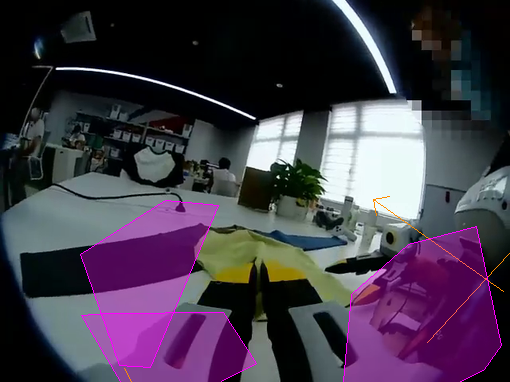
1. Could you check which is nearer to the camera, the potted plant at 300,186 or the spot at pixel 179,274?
the spot at pixel 179,274
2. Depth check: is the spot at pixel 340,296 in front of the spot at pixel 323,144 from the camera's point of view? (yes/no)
yes
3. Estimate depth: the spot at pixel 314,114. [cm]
296.7 cm
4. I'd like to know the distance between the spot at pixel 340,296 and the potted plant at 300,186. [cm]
78.1 cm
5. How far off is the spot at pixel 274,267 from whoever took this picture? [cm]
9.6 cm
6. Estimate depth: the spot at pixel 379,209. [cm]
187.9 cm
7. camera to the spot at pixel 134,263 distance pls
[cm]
17.8 cm
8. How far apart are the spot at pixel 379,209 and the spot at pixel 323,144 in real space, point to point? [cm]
147.1 cm
